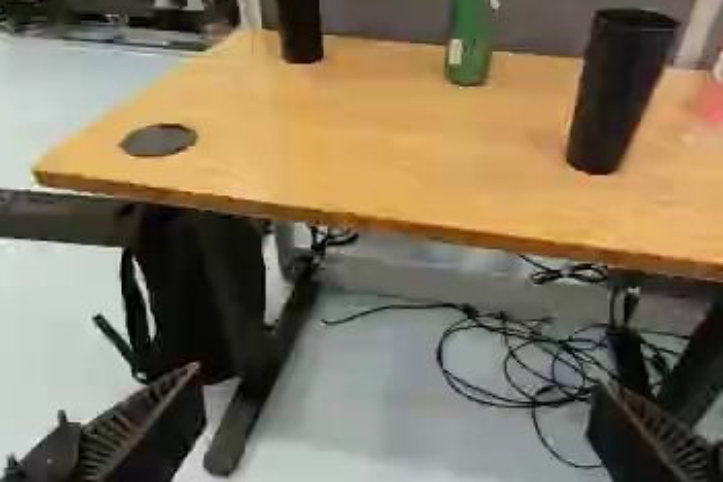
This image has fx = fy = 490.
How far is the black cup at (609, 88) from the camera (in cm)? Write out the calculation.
Actual span ~ 7.2 cm
Edge pixels: (582, 79), (648, 101)
Apparent span = sqrt((648 - 582)**2 + (101 - 79)**2) = 70 px
Depth = focal length * actual span / apparent span = 490 * 7.2 / 70 = 50.4 cm
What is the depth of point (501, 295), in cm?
131.7
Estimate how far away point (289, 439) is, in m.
1.046
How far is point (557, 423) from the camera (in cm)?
108.6
